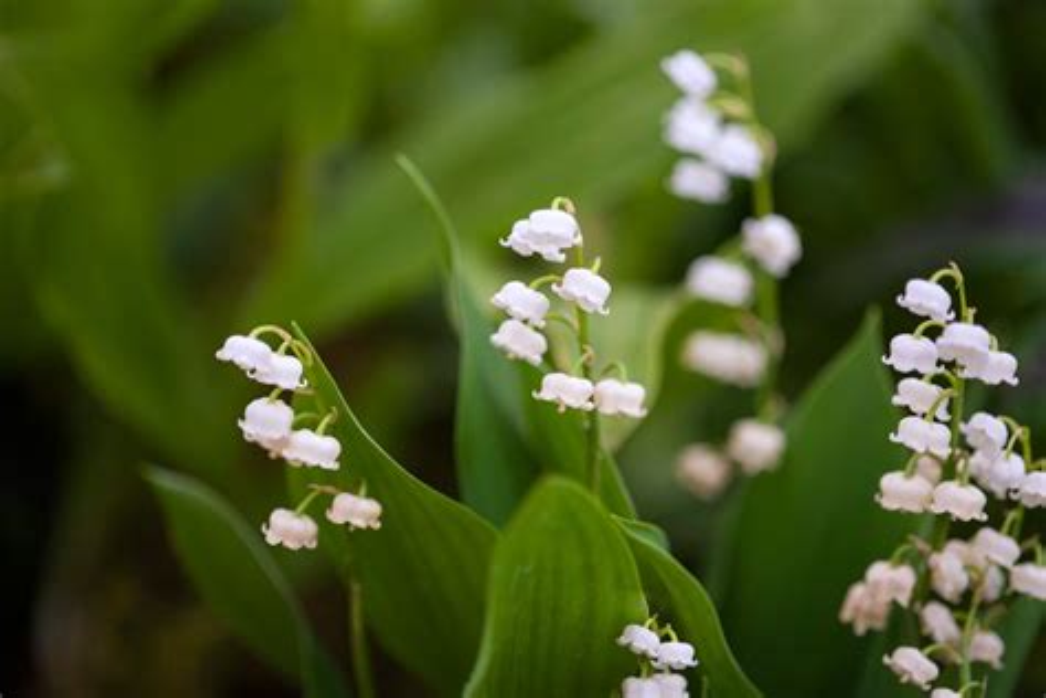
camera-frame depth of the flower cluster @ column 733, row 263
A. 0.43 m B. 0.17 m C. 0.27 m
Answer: A
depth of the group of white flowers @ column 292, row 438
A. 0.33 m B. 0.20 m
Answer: A
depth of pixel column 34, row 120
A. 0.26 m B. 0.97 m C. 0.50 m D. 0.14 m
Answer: C
